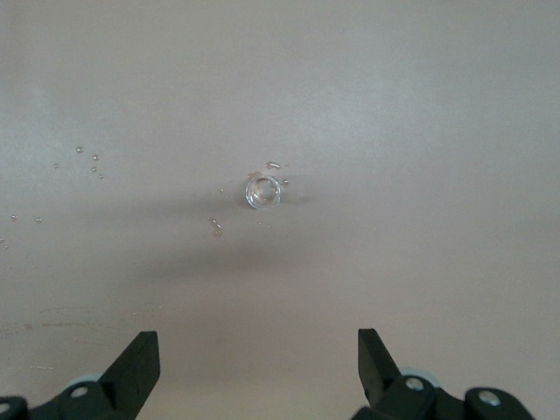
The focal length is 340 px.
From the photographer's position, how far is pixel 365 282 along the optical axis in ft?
1.90

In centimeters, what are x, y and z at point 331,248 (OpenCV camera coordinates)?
(8.2, 6.3, 57.0)

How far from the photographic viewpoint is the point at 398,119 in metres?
0.53

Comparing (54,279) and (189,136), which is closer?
(189,136)

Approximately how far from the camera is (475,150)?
0.54 meters

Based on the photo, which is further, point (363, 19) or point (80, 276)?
point (80, 276)

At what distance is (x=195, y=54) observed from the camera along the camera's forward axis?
52.4cm

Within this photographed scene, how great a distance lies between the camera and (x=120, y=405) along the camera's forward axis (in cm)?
11.8

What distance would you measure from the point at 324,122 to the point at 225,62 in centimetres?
18.0

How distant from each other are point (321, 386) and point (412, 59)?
57.4cm

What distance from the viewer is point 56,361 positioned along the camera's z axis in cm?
61.6

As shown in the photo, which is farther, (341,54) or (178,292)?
(178,292)

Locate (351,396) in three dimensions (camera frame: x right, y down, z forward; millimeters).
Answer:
(127, 339, 615)

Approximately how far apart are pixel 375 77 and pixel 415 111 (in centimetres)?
8.2

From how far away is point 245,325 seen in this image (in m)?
0.60

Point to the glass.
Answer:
[262,192]

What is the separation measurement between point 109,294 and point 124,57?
0.40 m

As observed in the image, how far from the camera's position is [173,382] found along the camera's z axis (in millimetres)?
618
